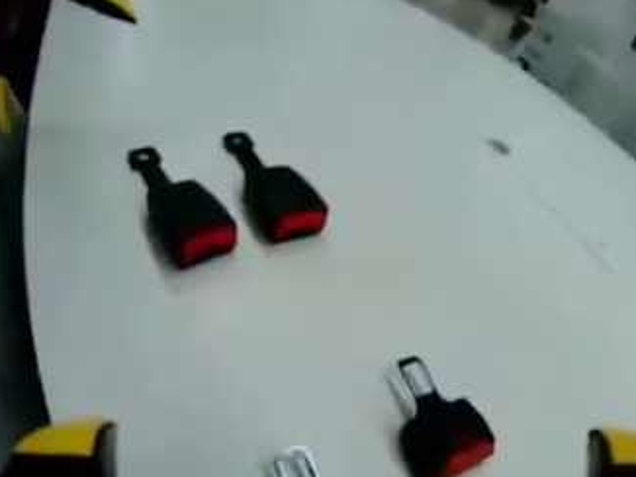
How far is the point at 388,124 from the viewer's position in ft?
1.73

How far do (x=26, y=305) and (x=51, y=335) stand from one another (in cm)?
6.0

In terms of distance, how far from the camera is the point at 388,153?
47.3cm

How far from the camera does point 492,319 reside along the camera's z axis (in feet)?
1.08

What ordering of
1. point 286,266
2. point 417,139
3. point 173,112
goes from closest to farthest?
point 286,266, point 173,112, point 417,139

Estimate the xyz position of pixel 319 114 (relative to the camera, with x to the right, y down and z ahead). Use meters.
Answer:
(0.002, -0.155, 0.501)

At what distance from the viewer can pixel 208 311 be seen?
0.27m

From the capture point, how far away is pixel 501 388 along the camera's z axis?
0.919ft

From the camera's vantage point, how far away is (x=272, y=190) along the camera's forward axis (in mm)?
331

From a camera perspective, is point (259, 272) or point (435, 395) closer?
point (435, 395)

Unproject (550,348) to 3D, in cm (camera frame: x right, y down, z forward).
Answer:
(20.8, 9.8, 31.9)

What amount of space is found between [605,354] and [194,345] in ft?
1.24

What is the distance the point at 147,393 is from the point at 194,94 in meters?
0.37

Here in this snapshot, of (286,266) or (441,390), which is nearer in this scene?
(441,390)

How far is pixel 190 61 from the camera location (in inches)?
21.01

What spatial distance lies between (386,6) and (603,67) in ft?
2.88

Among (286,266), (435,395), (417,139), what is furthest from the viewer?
(417,139)

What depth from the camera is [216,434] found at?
0.702 ft

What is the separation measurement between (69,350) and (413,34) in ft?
3.37

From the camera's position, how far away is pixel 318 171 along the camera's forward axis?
16.25 inches

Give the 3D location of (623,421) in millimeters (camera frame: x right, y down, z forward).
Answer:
(280, 166, 277)

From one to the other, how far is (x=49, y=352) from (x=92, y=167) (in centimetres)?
18.9

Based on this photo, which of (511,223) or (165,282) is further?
(511,223)
